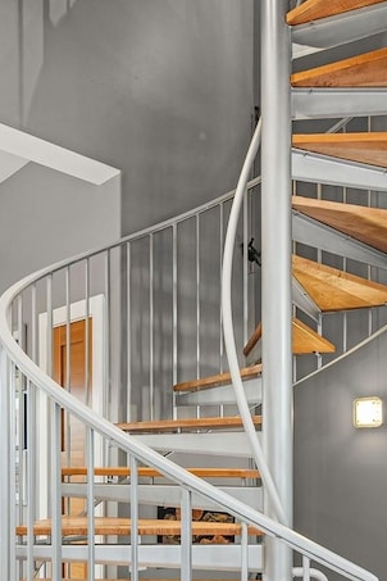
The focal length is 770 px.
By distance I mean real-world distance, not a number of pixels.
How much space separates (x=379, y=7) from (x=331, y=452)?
235 centimetres

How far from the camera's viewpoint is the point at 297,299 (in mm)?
3486

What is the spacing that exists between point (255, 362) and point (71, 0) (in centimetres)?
211

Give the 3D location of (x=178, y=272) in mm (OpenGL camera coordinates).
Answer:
(-82, 98, -4357)

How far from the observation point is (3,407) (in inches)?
96.5

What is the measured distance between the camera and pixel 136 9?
4.41m

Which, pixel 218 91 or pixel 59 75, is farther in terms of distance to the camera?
pixel 218 91

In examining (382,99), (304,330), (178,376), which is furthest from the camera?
(178,376)

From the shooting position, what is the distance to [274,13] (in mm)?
2991

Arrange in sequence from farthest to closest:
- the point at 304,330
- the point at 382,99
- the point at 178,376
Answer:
the point at 178,376 > the point at 304,330 > the point at 382,99

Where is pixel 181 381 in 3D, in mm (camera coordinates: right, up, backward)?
(-66, -502, -4223)

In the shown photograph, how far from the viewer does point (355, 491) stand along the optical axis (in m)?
4.06

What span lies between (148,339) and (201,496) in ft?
6.27

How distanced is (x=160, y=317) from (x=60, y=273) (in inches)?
28.5

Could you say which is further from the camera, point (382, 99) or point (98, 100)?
point (98, 100)

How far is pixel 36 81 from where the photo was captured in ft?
12.8

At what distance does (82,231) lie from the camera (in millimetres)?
4383

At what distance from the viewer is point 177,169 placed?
14.9 feet

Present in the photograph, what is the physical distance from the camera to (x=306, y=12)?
2.92m

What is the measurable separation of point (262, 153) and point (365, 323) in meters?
1.50

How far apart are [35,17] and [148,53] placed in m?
0.78

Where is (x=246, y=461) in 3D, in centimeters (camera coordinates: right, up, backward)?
(29, -92, -411)

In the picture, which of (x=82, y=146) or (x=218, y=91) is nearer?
(x=82, y=146)
